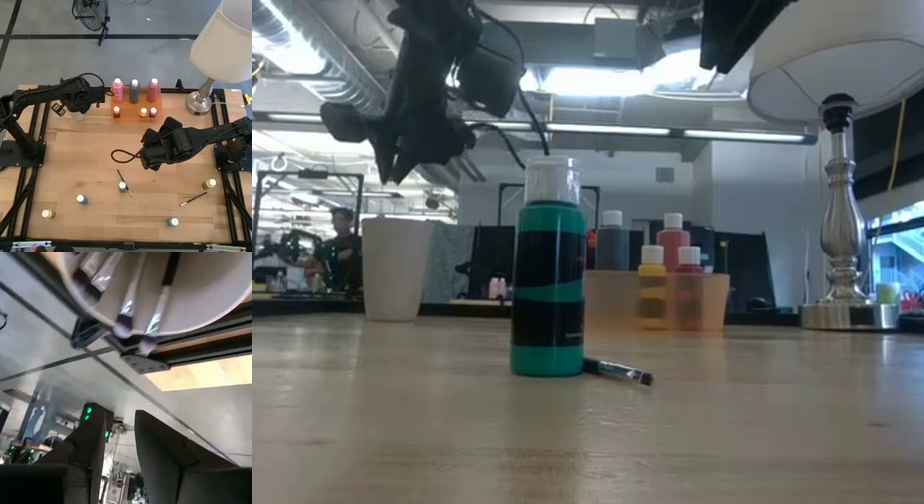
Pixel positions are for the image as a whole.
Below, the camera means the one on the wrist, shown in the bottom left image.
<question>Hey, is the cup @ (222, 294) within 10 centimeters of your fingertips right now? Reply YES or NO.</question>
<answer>YES</answer>
